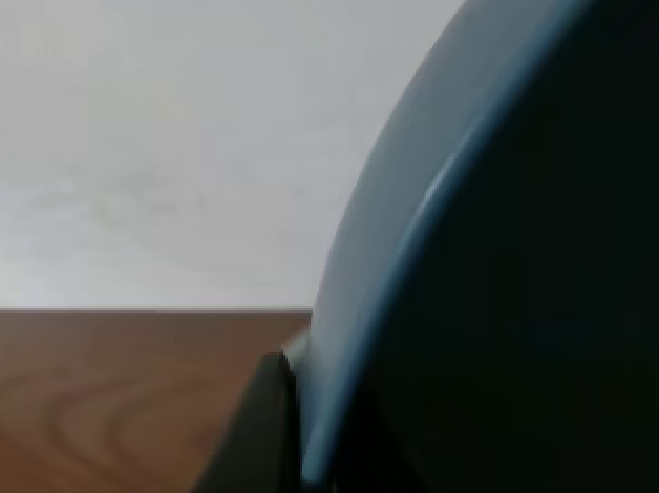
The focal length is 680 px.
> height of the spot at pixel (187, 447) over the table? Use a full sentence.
Measured up from the table, the spot at pixel (187, 447) is at 0.000 m.
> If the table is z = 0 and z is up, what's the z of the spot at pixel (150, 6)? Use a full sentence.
Measured up from the table, the spot at pixel (150, 6) is at 0.249 m.
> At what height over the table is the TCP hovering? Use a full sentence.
The tool tip's height over the table is 0.248 m.
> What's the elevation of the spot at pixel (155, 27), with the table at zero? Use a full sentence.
The spot at pixel (155, 27) is 0.237 m above the table.
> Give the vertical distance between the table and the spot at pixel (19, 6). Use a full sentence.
Relative to the table, the height of the spot at pixel (19, 6) is 0.281 m.
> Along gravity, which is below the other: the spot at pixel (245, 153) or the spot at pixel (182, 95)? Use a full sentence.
Of the spot at pixel (245, 153) and the spot at pixel (182, 95), the spot at pixel (245, 153) is lower.
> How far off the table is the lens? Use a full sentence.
The camera is 0.317 m above the table.
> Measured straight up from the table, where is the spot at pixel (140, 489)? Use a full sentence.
The spot at pixel (140, 489) is 0.000 m above the table.
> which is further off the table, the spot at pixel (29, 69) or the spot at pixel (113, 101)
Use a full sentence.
The one that's higher is the spot at pixel (29, 69).
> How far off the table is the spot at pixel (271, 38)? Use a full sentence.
The spot at pixel (271, 38) is 0.210 m above the table.
